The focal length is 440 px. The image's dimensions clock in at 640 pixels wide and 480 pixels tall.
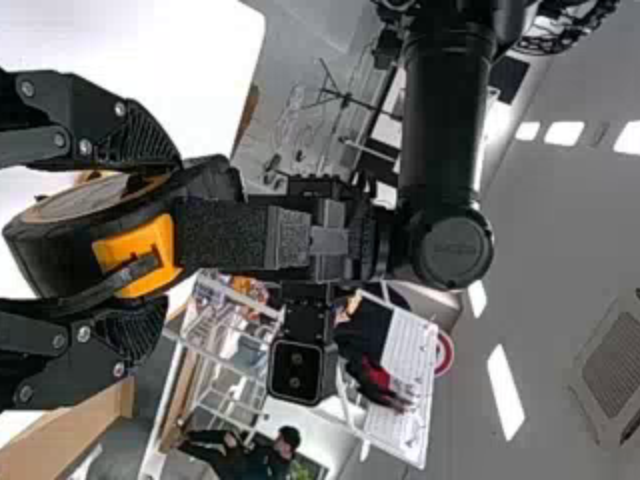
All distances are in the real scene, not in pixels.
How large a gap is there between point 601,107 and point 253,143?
160.15 inches

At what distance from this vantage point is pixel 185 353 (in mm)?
3499

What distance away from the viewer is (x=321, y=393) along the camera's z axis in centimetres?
32.1

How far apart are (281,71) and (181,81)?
2.778 m

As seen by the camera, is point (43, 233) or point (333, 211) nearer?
point (43, 233)

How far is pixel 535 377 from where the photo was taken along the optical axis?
372.6 cm

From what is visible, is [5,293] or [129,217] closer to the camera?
[129,217]

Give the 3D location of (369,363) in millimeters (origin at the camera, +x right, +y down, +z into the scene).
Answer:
(155, 392, 1386)

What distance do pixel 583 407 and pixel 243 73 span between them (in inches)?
119.70

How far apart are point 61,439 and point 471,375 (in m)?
4.400

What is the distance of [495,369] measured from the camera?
4.498 m

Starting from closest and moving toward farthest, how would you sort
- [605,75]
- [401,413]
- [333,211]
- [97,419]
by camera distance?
[333,211]
[401,413]
[97,419]
[605,75]

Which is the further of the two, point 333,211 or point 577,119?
point 577,119

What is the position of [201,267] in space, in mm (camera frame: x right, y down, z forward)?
(-45, 10, 163)

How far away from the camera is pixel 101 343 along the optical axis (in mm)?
138

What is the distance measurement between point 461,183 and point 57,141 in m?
0.333

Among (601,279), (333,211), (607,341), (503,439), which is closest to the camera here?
(333,211)

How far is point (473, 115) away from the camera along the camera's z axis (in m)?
0.383

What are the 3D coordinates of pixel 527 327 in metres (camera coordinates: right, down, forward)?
(2.036, 0.857, 4.297)

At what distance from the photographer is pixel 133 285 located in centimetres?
14.3

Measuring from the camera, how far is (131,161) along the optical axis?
15.3 cm

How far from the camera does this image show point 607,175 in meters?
4.023

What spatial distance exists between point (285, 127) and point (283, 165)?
49.6 cm
